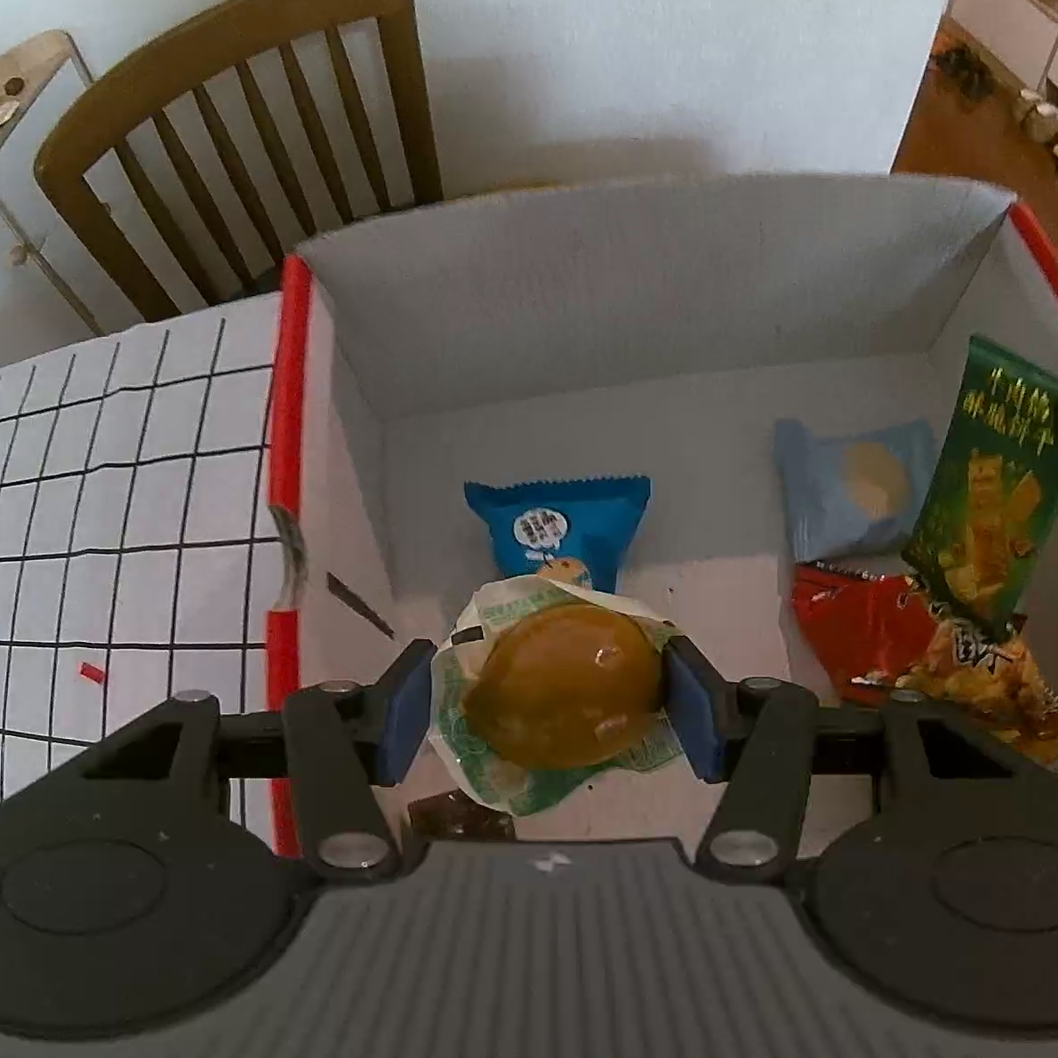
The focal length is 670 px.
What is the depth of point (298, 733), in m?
0.08
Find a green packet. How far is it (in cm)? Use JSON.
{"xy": [973, 509], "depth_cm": 17.1}
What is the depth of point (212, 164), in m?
0.66
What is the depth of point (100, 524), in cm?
28.4
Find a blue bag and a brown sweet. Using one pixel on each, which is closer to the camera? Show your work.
Blue bag: at (564, 530), depth ≈ 23.0 cm
Brown sweet: at (568, 686), depth ≈ 12.3 cm
Compare the depths: 12.3 < 23.0
Answer: brown sweet
